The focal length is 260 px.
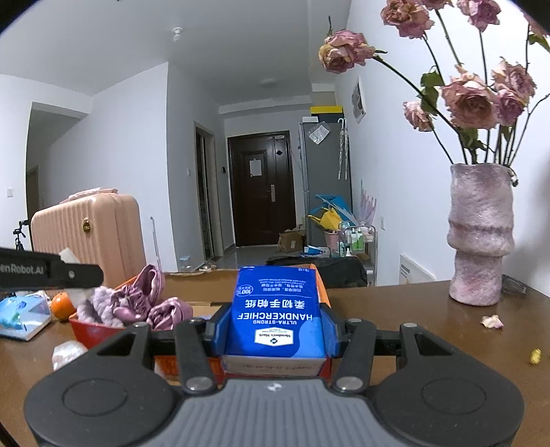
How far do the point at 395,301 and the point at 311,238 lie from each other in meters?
2.58

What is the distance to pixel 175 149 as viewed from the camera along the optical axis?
2.63 m

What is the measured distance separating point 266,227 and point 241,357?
464.2 centimetres

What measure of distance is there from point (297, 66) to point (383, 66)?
2153mm

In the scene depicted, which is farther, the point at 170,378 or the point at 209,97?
the point at 209,97

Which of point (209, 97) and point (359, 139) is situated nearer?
point (359, 139)

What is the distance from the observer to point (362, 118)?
185.8 centimetres

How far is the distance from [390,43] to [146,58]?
8.340ft

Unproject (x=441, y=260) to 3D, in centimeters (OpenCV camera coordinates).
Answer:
(64.1, 4.8, 84.6)

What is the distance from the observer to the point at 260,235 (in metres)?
4.77

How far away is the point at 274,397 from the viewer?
52mm

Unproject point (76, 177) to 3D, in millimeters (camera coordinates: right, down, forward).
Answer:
(-2700, -955, 2591)

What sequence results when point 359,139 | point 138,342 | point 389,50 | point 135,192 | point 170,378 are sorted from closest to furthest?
point 138,342 → point 170,378 → point 389,50 → point 359,139 → point 135,192

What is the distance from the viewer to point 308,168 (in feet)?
9.04

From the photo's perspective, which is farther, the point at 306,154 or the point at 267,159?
the point at 267,159

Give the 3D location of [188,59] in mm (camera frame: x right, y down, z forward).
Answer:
(-1023, -2219, 2277)

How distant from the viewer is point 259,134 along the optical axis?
434.9cm

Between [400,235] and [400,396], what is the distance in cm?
142.1

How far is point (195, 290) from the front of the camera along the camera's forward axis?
0.46 m

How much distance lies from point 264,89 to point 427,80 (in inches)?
159.00

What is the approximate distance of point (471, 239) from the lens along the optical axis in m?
0.32

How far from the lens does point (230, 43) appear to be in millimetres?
2086

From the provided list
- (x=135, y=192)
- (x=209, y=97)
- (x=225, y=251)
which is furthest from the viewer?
(x=225, y=251)
